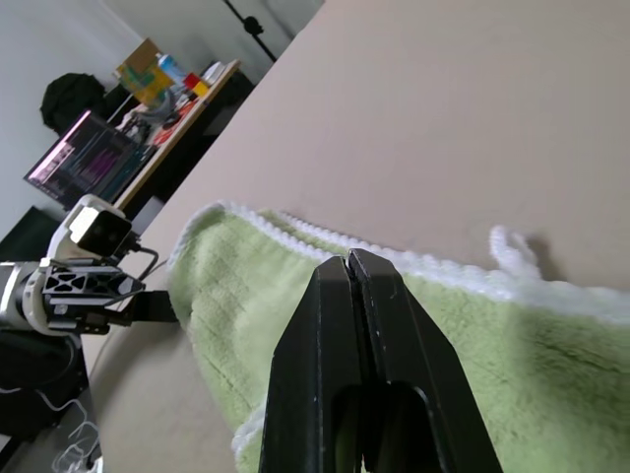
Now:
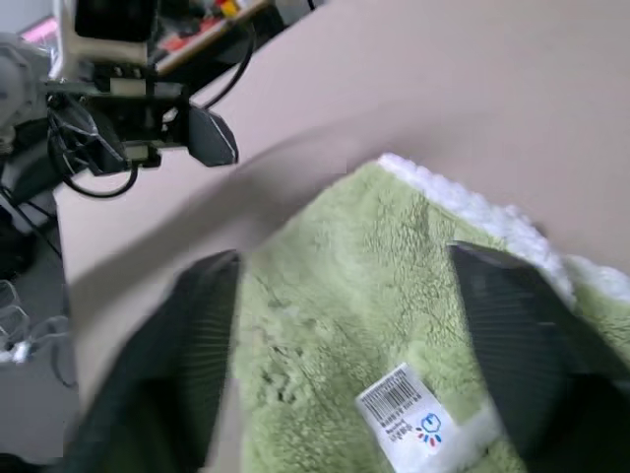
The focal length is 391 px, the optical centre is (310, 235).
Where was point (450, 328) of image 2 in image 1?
hidden
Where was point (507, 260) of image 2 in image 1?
on the gripper
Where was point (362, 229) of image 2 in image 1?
hidden
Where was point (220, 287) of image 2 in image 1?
on the gripper
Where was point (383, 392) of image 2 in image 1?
out of view
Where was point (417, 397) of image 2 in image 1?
out of view
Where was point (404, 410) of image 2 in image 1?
out of view
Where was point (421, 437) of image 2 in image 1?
out of view
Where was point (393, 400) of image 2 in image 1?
out of view
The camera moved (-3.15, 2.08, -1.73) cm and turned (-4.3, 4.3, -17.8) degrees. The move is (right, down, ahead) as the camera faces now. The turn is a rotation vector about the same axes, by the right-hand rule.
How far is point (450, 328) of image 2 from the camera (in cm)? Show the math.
Match in image 1: hidden, so can't triangulate
Depth ≈ 16.4 cm
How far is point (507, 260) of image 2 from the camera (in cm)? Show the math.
Match in image 1: it moves with the camera, so can't triangulate
Depth ≈ 8.3 cm
